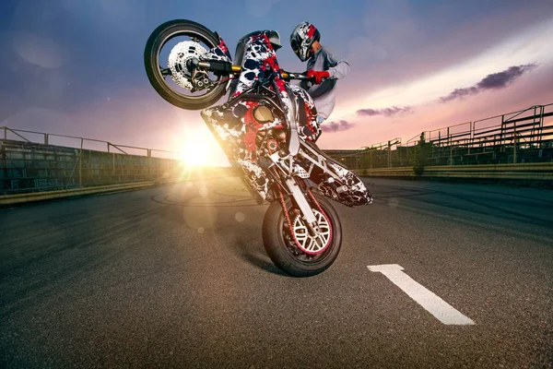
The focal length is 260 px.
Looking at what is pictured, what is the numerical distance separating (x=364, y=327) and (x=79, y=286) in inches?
94.9

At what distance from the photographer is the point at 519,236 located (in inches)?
134

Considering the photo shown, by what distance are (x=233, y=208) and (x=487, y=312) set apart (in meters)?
5.28

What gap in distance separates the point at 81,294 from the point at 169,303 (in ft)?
2.71

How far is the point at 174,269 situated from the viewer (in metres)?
2.63

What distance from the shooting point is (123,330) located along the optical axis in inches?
63.8

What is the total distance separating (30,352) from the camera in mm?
1444

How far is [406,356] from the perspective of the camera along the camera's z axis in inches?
52.3

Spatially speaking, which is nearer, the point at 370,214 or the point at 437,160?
the point at 370,214

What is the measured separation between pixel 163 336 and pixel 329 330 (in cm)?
101

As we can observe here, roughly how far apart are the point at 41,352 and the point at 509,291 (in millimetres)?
3141

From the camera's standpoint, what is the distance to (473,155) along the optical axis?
18734mm

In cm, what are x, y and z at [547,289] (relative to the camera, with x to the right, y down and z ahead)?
(209, 81, 199)

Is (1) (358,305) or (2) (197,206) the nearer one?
(1) (358,305)

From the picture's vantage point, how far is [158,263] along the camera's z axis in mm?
2816

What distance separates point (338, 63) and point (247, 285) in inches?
105

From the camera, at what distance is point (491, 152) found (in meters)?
16.1

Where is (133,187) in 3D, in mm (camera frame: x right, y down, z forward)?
(-8174, 184, 14664)

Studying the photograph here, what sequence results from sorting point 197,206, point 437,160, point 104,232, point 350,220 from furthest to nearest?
point 437,160 → point 197,206 → point 350,220 → point 104,232

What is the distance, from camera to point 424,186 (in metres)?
11.3

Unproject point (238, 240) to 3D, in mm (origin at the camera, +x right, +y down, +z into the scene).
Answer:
(-539, 786, 3623)

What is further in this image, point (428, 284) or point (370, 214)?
point (370, 214)

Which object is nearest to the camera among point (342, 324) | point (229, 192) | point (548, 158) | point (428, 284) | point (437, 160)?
point (342, 324)
